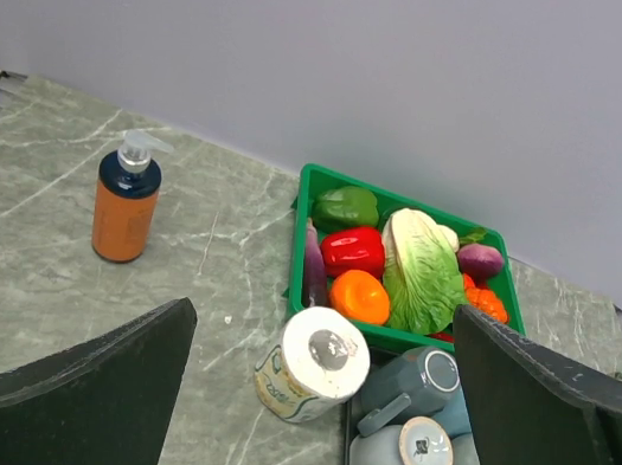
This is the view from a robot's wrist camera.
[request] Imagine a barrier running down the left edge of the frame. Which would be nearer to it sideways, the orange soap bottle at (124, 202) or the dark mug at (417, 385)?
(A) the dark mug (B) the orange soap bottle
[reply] B
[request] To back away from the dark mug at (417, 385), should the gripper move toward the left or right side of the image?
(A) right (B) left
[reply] B
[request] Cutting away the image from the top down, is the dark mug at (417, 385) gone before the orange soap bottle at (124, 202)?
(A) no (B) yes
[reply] A
